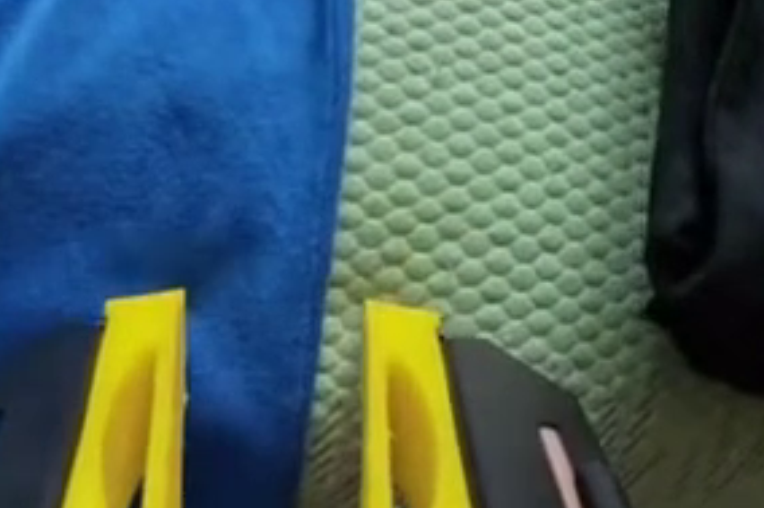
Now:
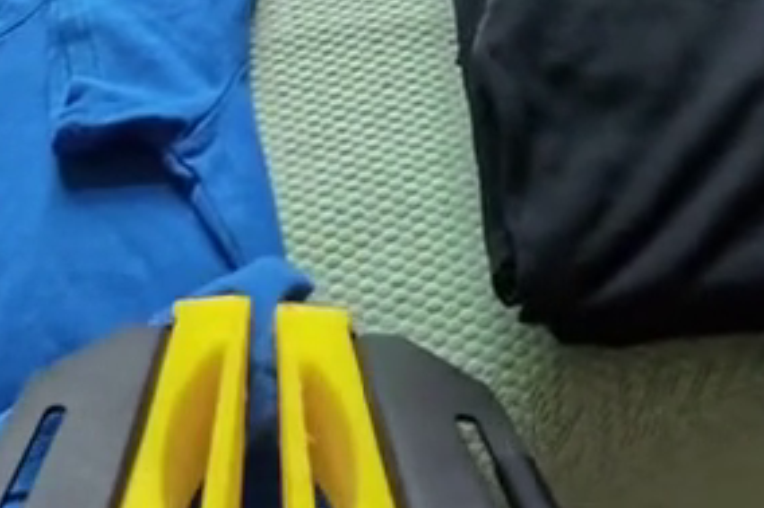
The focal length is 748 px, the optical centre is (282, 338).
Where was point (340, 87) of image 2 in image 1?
out of view
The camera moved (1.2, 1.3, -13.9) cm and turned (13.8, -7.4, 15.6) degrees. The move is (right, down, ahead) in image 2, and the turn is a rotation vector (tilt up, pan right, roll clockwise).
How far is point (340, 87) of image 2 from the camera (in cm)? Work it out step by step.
In image 1: out of view, so can't triangulate
Estimated depth ≈ 37.7 cm
